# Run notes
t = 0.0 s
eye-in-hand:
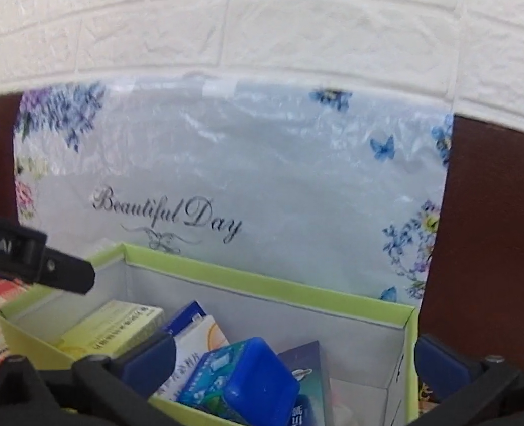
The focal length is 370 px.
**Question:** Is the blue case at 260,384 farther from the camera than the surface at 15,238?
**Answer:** yes

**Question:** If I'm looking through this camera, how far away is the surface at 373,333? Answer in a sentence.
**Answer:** The depth of the surface at 373,333 is 27.8 centimeters.

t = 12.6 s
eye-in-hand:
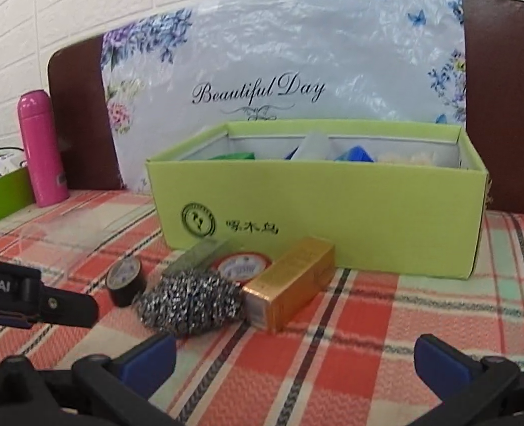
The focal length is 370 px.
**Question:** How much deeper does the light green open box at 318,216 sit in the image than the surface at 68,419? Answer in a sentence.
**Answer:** Taking the surface at 68,419 as the reference, the light green open box at 318,216 is farther away by 22.3 centimeters.

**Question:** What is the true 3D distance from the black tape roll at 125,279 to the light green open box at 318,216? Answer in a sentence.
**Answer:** The distance of the black tape roll at 125,279 from the light green open box at 318,216 is about 15.8 centimeters.

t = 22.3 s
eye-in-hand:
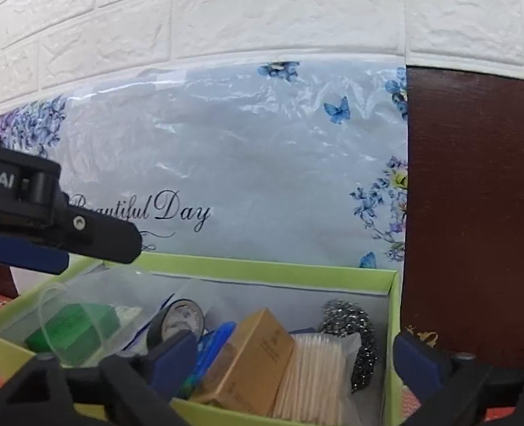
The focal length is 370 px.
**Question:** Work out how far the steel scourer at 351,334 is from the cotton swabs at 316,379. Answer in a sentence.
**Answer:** Measured point to point, the steel scourer at 351,334 and the cotton swabs at 316,379 are 4.8 centimeters apart.

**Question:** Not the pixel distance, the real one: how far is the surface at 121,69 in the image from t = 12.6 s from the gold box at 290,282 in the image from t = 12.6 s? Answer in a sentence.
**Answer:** The direct distance between the surface at 121,69 in the image from t = 12.6 s and the gold box at 290,282 in the image from t = 12.6 s works out to 42.3 centimeters.

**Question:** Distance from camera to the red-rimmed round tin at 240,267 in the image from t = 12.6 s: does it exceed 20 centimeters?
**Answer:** yes

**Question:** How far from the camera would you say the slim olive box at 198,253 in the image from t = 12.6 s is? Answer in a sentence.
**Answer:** The distance between the lens and the slim olive box at 198,253 in the image from t = 12.6 s is 29.4 centimeters.

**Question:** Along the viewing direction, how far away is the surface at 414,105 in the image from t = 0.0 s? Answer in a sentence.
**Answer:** The surface at 414,105 in the image from t = 0.0 s lies at roughly 25.6 centimeters from the camera.

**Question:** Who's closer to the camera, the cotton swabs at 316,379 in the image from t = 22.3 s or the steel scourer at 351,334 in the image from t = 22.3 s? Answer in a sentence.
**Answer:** Of the steel scourer at 351,334 in the image from t = 22.3 s and the cotton swabs at 316,379 in the image from t = 22.3 s, the one nearer the lens is the cotton swabs.

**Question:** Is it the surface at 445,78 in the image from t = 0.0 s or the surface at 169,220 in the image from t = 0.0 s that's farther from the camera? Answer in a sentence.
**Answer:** Out of the surface at 445,78 in the image from t = 0.0 s and the surface at 169,220 in the image from t = 0.0 s, the one further from the camera is the surface at 169,220 in the image from t = 0.0 s.

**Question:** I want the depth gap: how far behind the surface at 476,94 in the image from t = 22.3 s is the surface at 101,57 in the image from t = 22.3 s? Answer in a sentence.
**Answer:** With the surface at 476,94 in the image from t = 22.3 s set to zero depth, the surface at 101,57 in the image from t = 22.3 s sits at 11.3 centimeters.

